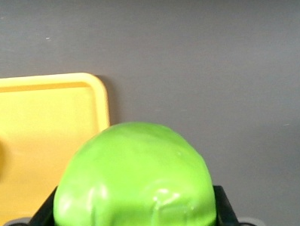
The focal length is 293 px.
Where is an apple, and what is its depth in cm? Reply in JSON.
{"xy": [136, 198], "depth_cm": 12.5}
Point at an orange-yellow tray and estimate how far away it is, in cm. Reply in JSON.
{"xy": [22, 105], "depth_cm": 48.7}
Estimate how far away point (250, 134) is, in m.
0.472
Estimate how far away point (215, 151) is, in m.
0.479
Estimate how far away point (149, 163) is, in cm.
13.5
